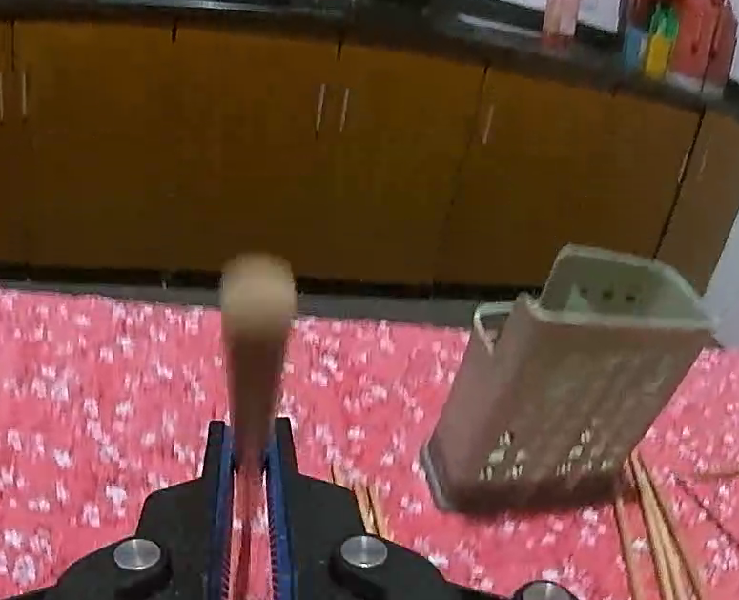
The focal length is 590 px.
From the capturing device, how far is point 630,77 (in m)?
1.491

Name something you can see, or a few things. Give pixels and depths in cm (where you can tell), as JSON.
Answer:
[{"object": "wooden chopstick", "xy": [254, 340]}, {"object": "beige perforated utensil holder", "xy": [566, 397], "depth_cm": 28.9}]

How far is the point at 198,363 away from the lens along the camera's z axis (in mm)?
382

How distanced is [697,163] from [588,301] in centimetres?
172.3

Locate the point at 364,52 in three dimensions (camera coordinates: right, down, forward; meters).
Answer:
(0.006, -0.573, 1.292)

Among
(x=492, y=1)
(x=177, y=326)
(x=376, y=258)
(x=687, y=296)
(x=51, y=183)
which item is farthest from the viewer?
(x=492, y=1)

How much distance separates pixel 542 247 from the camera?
172.8cm

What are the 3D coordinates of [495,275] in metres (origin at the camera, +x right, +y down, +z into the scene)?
(0.381, -0.073, 1.746)

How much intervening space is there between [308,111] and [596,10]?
133.5cm

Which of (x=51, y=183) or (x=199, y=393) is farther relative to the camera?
(x=51, y=183)

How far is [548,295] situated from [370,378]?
5.71 inches

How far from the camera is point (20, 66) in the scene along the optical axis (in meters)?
1.090

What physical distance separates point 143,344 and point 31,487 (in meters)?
0.141

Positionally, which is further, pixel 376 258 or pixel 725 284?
pixel 725 284

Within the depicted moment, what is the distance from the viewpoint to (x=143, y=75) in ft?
3.902

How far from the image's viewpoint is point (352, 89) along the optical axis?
133.3 cm

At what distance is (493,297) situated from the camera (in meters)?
1.806

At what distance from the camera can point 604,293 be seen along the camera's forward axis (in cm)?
32.7
